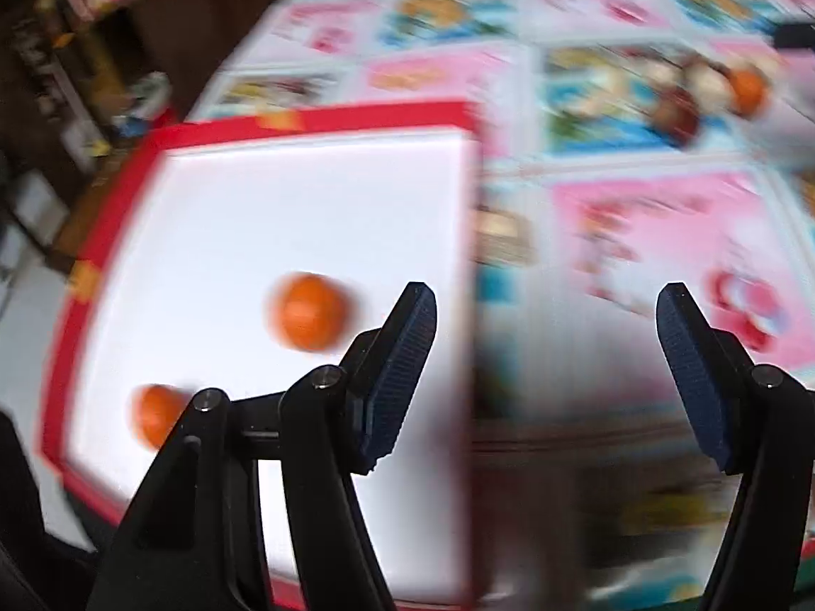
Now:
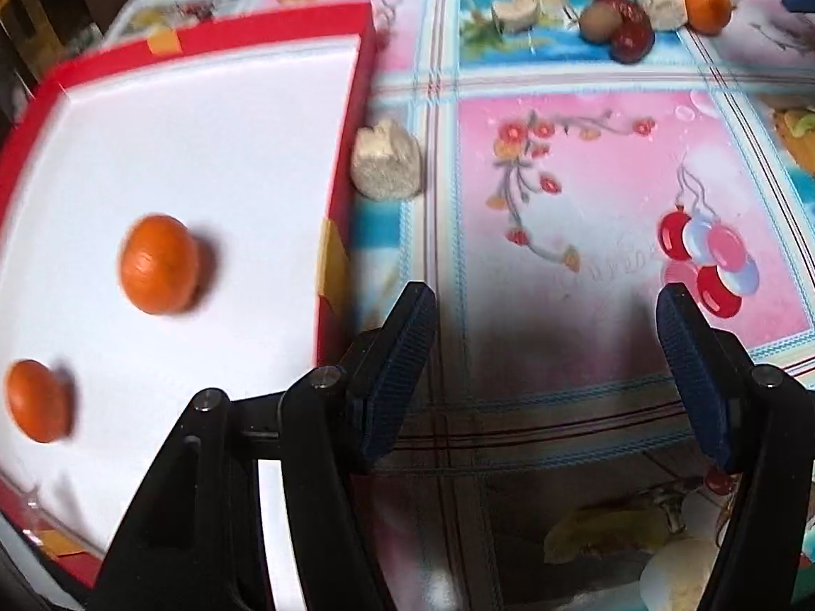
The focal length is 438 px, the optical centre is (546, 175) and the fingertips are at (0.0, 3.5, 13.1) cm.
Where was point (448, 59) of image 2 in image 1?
[536, 147]
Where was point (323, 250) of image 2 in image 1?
[451, 303]
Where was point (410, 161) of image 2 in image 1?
[521, 238]
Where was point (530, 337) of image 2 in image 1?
[611, 367]
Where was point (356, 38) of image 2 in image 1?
[457, 129]
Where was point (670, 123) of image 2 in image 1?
[719, 200]
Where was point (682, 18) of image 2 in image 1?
[728, 106]
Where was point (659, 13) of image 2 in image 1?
[708, 102]
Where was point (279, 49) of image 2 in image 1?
[390, 134]
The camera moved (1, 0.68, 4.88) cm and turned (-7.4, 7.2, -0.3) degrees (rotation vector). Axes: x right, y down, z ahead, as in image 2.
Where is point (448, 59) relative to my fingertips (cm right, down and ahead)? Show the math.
Same point in image 1: (536, 147)
Lens distortion: too large to triangulate
Estimated depth ≈ 20.4 cm
Right of the camera ≈ -4.8 cm
Down from the camera ≈ -5.7 cm
From the fingertips = (right, down, depth) − fingertips = (-4.8, -5.7, 20.4) − (0.0, 3.5, 13.1) = (-4.8, -9.2, 7.3) cm
Between the fingers? no
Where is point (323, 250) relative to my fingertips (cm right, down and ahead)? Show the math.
Same point in image 1: (451, 303)
Lens distortion: too large to triangulate
Estimated depth ≈ 11.1 cm
Right of the camera ≈ -6.3 cm
Down from the camera ≈ 2.1 cm
From the fingertips = (right, down, depth) − fingertips = (-6.3, 2.1, 11.1) − (0.0, 3.5, 13.1) = (-6.3, -1.4, -2.0) cm
Between the fingers? no
